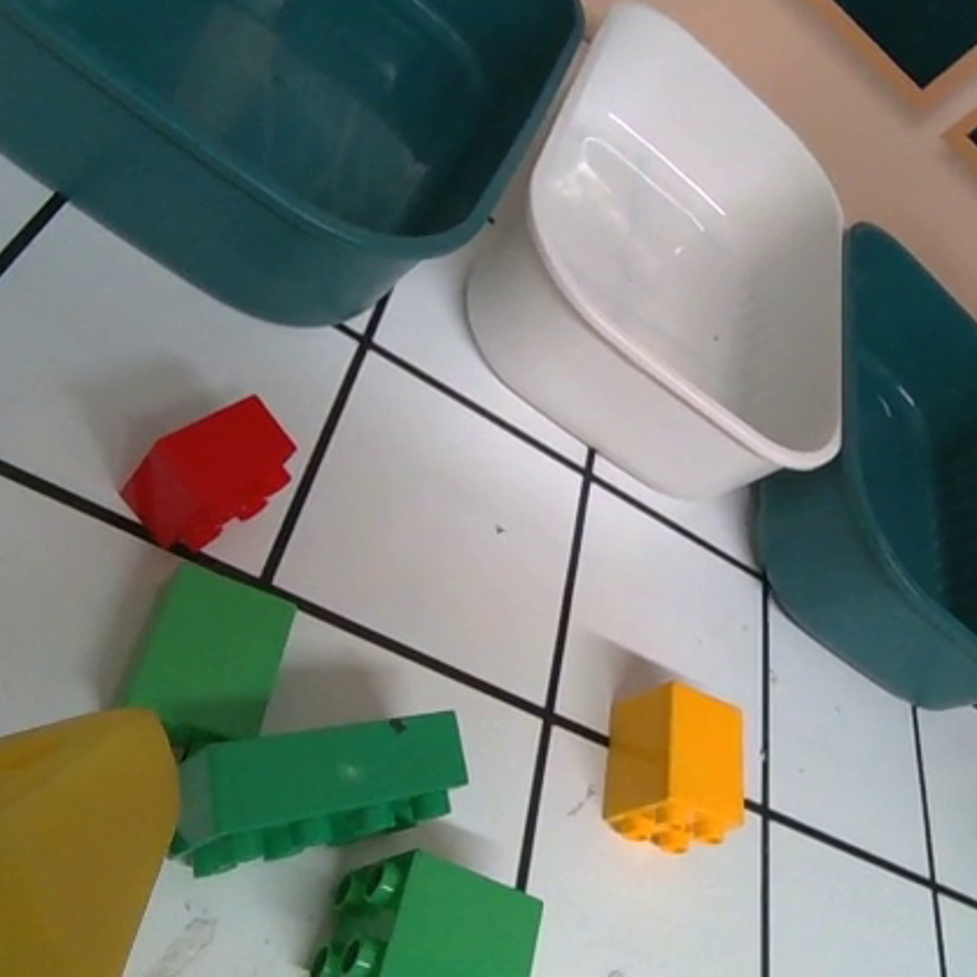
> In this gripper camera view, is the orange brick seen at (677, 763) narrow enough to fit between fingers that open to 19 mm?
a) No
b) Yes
a)
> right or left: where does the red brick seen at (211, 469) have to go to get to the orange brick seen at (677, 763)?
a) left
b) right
b)
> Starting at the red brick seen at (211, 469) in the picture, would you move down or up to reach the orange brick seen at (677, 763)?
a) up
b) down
b)
